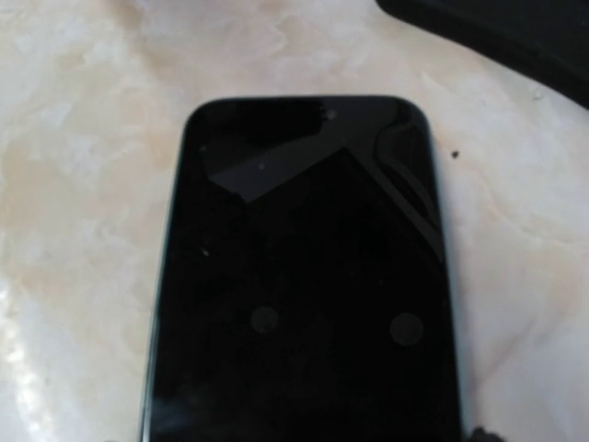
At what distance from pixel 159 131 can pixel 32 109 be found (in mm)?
48

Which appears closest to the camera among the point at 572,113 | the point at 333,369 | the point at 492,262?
the point at 333,369

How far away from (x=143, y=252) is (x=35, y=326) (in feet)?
0.11

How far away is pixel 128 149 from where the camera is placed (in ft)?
0.45

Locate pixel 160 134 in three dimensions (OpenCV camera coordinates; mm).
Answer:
(-40, -27, 141)

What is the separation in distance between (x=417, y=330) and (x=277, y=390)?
35 mm

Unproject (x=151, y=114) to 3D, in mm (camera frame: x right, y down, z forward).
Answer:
(-44, -34, 145)

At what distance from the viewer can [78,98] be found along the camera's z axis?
0.15m

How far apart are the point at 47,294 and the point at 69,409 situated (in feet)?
0.10

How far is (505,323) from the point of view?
0.387 feet

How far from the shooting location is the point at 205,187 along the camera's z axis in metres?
0.12

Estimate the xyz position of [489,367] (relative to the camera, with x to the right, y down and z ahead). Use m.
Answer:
(0.051, 0.038, 0.113)

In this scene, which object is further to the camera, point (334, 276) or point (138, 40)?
point (138, 40)

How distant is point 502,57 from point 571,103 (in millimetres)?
31

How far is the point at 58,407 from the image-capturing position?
104 mm

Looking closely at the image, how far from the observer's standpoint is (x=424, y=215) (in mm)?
120

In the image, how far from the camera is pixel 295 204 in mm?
121

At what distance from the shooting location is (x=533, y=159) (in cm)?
14.3

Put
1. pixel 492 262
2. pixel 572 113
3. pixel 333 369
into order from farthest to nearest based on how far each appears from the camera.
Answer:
pixel 572 113 → pixel 492 262 → pixel 333 369

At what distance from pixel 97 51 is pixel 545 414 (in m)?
0.18

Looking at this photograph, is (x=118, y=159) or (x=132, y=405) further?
(x=118, y=159)

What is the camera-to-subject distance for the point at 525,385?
0.11 meters
